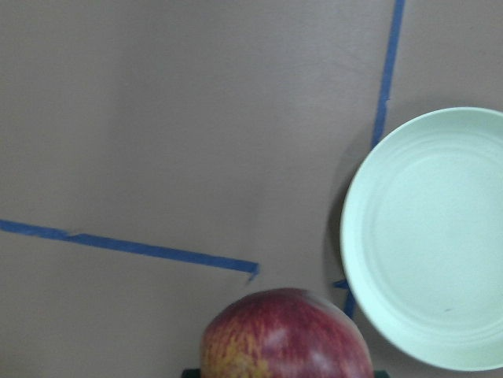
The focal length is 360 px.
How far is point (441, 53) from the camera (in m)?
0.364
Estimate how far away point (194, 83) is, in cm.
35.3
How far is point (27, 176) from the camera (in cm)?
34.1
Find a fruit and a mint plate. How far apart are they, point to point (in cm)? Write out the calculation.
Fruit: at (287, 335), depth: about 14.6 cm
Mint plate: at (428, 237), depth: about 34.1 cm
Gap across the image: about 15.2 cm
Depth gap = 34.1 - 14.6 = 19.5 cm
Distance = sqrt(gap across the image^2 + depth gap^2) = sqrt(15.2^2 + 19.5^2) = 24.7 cm
